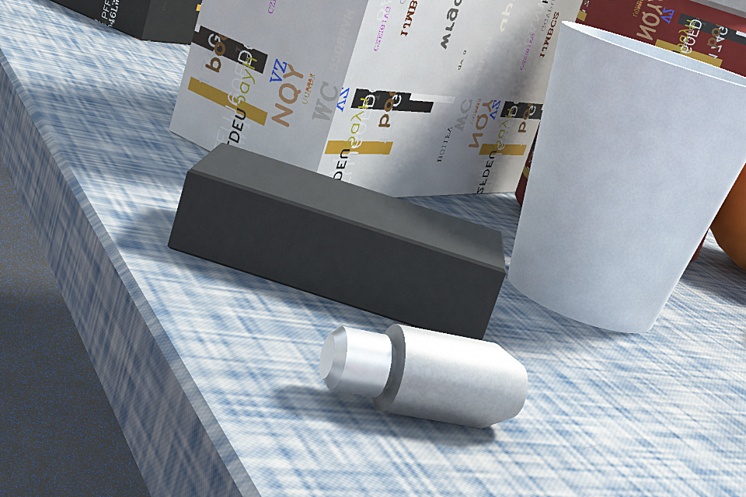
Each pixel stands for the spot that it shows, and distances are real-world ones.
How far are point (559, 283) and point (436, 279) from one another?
0.07 m

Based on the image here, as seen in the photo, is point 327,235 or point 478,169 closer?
point 327,235

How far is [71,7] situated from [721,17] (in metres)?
0.34

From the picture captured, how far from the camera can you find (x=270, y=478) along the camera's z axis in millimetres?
211

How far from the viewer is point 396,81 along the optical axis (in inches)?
16.01

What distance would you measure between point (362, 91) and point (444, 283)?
0.11 metres

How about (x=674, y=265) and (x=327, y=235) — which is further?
(x=674, y=265)

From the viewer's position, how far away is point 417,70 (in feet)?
1.36

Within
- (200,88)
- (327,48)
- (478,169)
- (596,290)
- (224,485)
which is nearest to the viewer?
(224,485)

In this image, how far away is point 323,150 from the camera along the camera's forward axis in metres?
0.39

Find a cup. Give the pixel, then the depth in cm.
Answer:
[624, 176], 34.2 cm

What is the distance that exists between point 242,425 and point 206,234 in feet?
0.30

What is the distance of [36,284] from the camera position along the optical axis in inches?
73.38

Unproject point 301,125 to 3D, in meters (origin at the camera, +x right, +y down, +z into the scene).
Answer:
(-0.024, -0.041, 0.394)

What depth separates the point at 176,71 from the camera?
1.786 feet

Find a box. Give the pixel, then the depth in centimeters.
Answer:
(339, 241), 30.5 centimeters

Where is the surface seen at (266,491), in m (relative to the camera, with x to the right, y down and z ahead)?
(-0.019, 0.043, 0.206)

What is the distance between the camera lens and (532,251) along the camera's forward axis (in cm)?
36.6

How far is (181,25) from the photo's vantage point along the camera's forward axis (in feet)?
2.00
